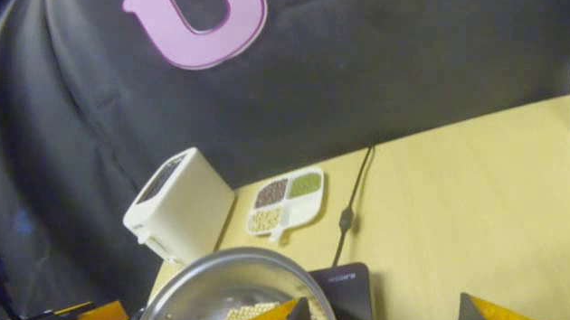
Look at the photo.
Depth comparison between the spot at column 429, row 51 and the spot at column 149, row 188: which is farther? spot at column 149, row 188
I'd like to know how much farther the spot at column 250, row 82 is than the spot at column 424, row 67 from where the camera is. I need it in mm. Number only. 84
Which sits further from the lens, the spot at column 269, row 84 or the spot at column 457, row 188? spot at column 269, row 84
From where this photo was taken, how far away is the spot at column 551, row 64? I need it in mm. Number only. 333
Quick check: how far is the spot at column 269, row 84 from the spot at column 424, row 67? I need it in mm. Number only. 266
